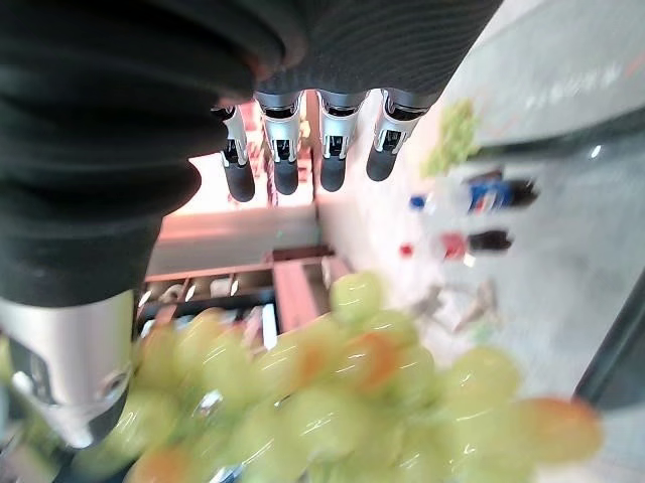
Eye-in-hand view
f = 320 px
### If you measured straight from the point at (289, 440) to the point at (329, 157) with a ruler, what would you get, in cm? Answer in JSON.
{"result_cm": 13.8}

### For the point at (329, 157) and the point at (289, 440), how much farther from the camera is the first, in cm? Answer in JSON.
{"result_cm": 6.5}

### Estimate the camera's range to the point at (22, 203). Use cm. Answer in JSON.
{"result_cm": 4.5}

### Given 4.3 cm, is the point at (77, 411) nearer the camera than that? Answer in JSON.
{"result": false}

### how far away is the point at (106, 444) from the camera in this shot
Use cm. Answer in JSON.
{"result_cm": 12.3}

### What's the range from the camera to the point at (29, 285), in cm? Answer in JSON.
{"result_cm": 5.3}

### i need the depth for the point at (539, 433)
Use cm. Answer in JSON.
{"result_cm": 8.1}

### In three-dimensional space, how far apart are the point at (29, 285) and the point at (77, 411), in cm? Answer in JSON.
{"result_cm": 3.6}

